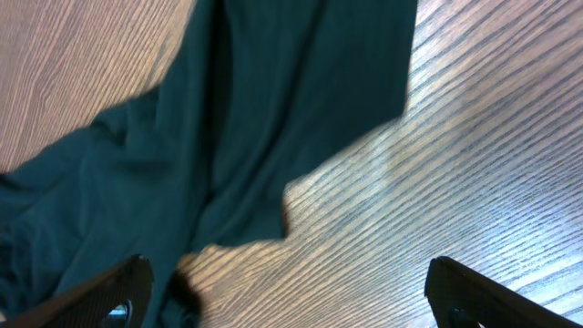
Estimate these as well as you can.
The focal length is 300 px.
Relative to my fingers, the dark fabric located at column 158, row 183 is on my left.
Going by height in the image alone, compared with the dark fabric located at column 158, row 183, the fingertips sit lower.
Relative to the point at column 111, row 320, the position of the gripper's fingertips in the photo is higher.
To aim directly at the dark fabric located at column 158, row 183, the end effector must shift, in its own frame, down.
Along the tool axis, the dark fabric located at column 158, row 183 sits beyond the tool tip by 154 mm.
